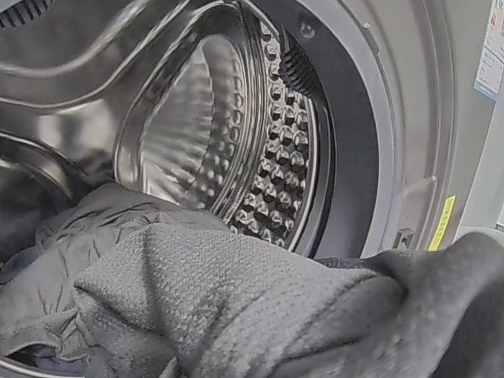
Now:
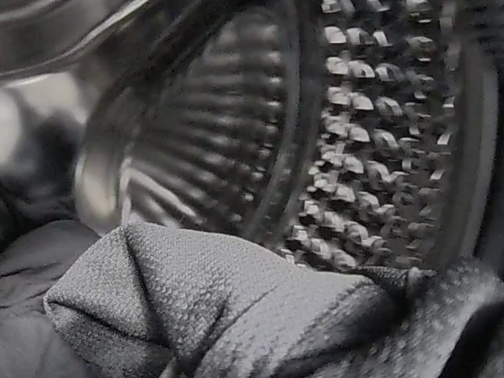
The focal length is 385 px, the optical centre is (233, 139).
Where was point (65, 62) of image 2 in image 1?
[101, 93]
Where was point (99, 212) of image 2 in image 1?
[129, 180]
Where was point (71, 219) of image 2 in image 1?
[114, 182]
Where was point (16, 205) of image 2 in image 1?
[80, 176]
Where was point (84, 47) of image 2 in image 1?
[111, 82]
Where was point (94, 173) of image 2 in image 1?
[124, 157]
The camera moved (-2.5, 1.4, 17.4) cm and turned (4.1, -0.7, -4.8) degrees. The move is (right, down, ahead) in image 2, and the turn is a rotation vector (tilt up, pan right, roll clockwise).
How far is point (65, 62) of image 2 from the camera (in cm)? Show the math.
Same point in image 1: (101, 93)
Lens distortion: too large to triangulate
Estimated depth ≈ 23.3 cm
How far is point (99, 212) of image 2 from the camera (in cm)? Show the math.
Same point in image 1: (129, 180)
Lens distortion: too large to triangulate
Estimated depth ≈ 25.9 cm
